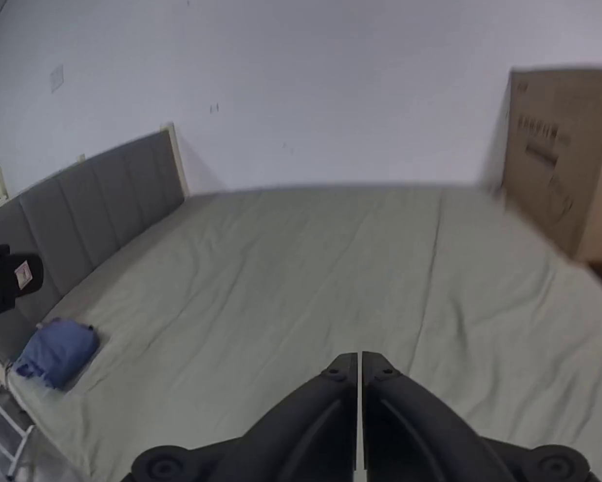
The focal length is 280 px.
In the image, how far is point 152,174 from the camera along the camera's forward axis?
3.668 feet

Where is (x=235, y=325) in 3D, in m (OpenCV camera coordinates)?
(-0.131, 0.160, 0.513)

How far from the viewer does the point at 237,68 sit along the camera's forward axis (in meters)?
1.025

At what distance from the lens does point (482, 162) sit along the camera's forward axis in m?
0.941

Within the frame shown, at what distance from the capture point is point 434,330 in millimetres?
414

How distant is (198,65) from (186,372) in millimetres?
1209

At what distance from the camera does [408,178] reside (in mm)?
1070

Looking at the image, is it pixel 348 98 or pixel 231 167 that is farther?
pixel 231 167

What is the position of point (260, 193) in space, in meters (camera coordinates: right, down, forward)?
(-0.177, -0.204, 1.187)

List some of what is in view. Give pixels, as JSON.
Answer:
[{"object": "shirt", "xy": [58, 349]}]

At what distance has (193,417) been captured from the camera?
13.68 inches

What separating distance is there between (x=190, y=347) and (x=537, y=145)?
3.567ft

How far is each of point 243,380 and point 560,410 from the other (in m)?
0.483

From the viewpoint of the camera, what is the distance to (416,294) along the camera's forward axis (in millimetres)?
500

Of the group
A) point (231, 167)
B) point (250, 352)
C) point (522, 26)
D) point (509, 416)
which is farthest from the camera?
point (231, 167)

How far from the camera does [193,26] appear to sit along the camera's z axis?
37.81 inches

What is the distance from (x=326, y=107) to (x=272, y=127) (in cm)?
24.4

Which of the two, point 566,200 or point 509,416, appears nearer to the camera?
point 509,416
